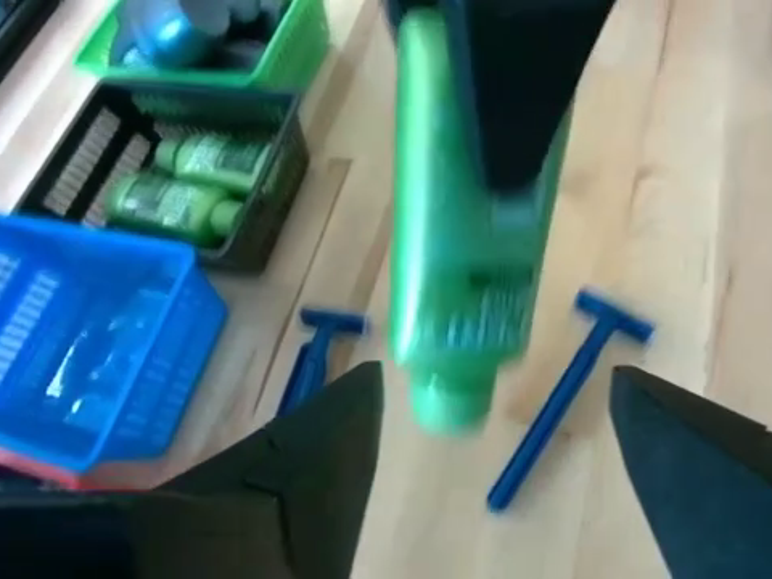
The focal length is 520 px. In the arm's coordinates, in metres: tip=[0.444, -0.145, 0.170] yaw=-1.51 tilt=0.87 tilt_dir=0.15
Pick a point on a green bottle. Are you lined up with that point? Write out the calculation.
Green bottle: pixel (472, 232)
Where the gripper would land if lowered vertically: (498, 385)
Error right in the image ≈ -0.003 m
Error up in the image ≈ 0.026 m
Image right, in the arm's axes = (cos(yaw), sin(yaw)) = (cos(-1.51), sin(-1.51)) = (0.061, -0.998)
Image up, in the arm's axes = (-sin(yaw), cos(yaw)) = (0.998, 0.061)
Move = error right × image right + error up × image up = -0.003 × (0.061, -0.998) + 0.026 × (0.998, 0.061) = (0.026, 0.005) m
New position = tip + move = (0.444, -0.145) + (0.026, 0.005) = (0.470, -0.140) m
Distance to move = √(0.026² + 0.005²) = 0.026 m
Lined up (within 0.02 m)? 0.026 ≥ 0.02, so no
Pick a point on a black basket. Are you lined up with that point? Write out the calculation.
Black basket: pixel (132, 114)
Where the gripper would land if lowered vertically: (498, 385)
Error right in the image ≈ -0.243 m
Error up in the image ≈ 0.245 m
Image right, in the arm's axes = (cos(yaw), sin(yaw)) = (cos(-1.51), sin(-1.51)) = (0.061, -0.998)
Image up, in the arm's axes = (-sin(yaw), cos(yaw)) = (0.998, 0.061)
Move = error right × image right + error up × image up = -0.243 × (0.061, -0.998) + 0.245 × (0.998, 0.061) = (0.230, 0.257) m
New position = tip + move = (0.444, -0.145) + (0.230, 0.257) = (0.674, 0.112) m
Distance to move = √(0.230² + 0.257²) = 0.345 m
Lined up (within 0.02 m)? 0.345 ≥ 0.02, so no
